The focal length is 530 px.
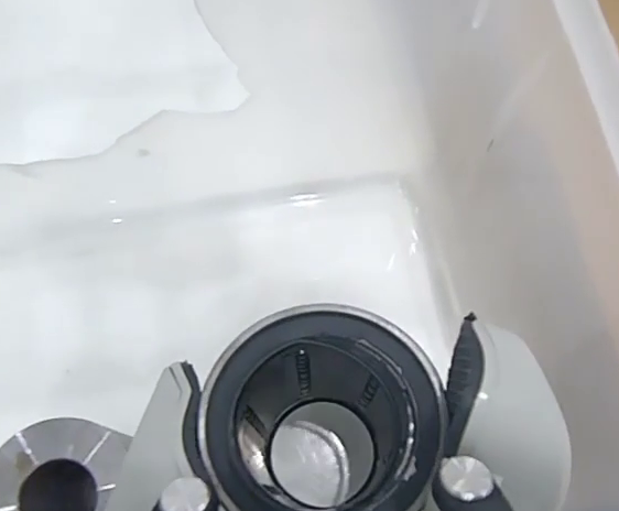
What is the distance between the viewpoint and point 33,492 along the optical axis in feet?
0.382

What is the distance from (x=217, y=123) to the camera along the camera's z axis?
17.2cm

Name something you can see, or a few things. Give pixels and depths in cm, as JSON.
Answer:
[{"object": "black round bearing", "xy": [219, 423], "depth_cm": 10.0}, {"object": "silver collar", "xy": [44, 498], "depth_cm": 11.7}]

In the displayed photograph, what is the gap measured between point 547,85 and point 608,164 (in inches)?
1.12

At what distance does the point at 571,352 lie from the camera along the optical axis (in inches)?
4.74

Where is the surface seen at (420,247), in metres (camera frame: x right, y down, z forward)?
(0.040, -0.003, 0.200)

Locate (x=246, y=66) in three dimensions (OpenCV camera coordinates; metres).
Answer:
(-0.018, -0.050, 0.154)

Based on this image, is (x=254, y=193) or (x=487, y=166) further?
(x=254, y=193)

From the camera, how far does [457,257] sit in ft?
0.615

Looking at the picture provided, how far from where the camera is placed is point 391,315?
7.48 inches

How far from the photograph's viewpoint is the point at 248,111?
0.169 m

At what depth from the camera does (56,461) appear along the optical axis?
11.9cm

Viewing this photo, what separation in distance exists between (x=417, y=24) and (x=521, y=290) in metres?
0.076

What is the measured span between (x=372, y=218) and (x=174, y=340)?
8.6cm

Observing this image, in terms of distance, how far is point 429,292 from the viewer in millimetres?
194

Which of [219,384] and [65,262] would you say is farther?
[65,262]

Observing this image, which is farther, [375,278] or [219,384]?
[375,278]

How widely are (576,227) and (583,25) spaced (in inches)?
1.61
